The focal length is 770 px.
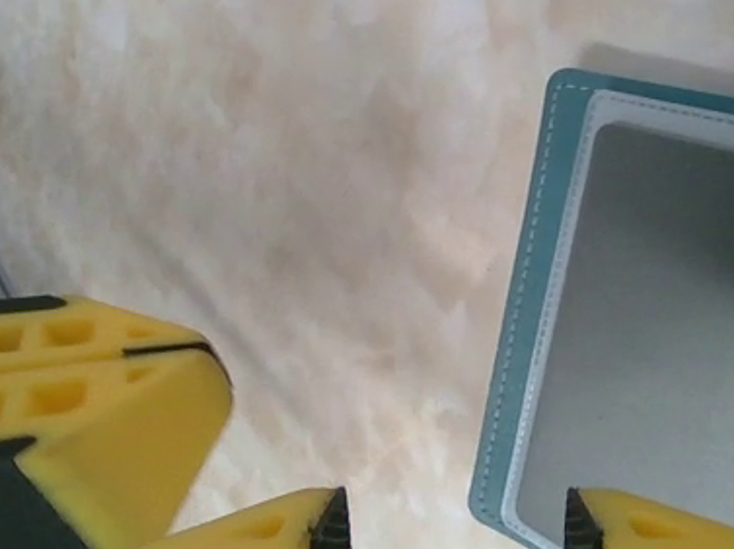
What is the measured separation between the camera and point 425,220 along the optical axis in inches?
7.73

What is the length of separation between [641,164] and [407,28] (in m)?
0.085

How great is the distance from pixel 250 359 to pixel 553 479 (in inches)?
5.41

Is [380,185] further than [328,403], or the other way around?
[328,403]

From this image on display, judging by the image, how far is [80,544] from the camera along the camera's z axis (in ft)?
0.449

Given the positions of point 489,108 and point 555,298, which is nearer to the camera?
point 555,298

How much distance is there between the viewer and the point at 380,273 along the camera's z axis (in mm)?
212

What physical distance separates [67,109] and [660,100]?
323 millimetres

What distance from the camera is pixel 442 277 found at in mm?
193

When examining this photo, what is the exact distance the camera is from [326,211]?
0.750ft

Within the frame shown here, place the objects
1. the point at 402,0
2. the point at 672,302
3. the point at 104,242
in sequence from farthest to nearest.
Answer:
the point at 104,242
the point at 402,0
the point at 672,302

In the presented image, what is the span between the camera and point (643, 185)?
13.4 centimetres

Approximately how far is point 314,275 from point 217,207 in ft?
0.202

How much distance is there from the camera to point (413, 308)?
20.2 cm

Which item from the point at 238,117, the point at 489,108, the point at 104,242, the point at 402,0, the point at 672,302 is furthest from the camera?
the point at 104,242

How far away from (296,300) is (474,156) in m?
0.086

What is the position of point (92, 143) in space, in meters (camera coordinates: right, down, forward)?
(-0.124, -0.060, 0.361)

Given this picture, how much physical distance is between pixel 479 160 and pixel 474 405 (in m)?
0.060

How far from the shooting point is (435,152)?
19.2 centimetres

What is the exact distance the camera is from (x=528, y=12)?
16.5 cm

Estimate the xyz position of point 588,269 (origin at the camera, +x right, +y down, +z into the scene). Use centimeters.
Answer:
(4.3, -0.1, 14.5)

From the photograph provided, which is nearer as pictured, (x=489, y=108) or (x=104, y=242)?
(x=489, y=108)

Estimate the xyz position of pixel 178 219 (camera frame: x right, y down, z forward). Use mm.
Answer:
(-71, -21, 301)
